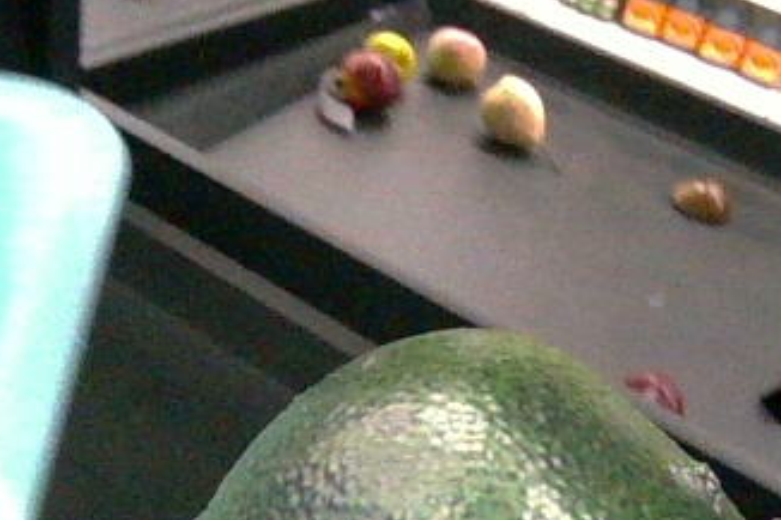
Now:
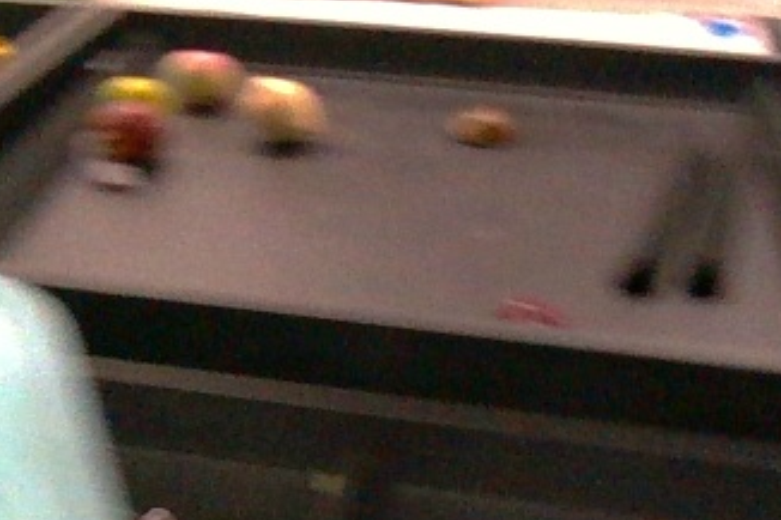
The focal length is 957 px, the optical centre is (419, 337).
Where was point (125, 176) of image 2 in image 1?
[346, 118]
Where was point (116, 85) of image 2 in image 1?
[381, 37]
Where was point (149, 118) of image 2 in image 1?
[384, 73]
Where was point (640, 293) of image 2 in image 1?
out of view
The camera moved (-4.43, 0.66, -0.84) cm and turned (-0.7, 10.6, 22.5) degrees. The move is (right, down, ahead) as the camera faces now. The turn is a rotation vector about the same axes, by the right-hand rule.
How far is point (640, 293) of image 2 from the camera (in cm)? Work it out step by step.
Match in image 1: out of view, so can't triangulate
Depth ~ 98.2 cm
